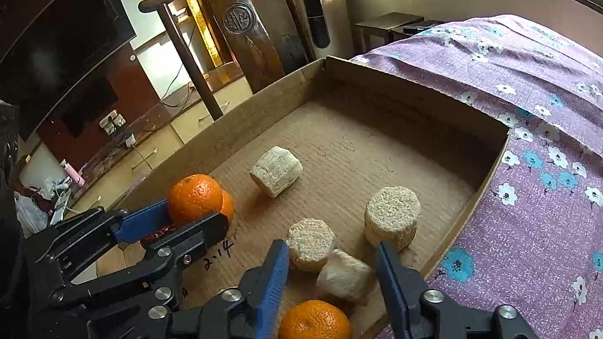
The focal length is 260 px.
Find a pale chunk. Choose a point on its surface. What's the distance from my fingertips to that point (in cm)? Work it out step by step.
Where the fingertips would meet: at (332, 250), depth ≈ 12.9 cm
Pale chunk: at (276, 169), depth ≈ 17.7 cm
Ahead = object depth - fingertip depth = 17.7 - 12.9 = 4.8 cm
Right of the fingertips ≈ -3.8 cm
Down from the fingertips ≈ -4.4 cm
Straight-line distance = √(ahead² + right² + down²) = √(4.8² + (-3.8)² + (-4.4)²) = 7.5 cm
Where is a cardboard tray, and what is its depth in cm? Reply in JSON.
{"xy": [362, 130], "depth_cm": 22.5}
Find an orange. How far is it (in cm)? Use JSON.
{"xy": [314, 331], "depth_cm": 10.0}
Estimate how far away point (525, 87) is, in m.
0.246
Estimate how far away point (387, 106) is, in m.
0.233
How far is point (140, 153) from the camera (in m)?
1.314
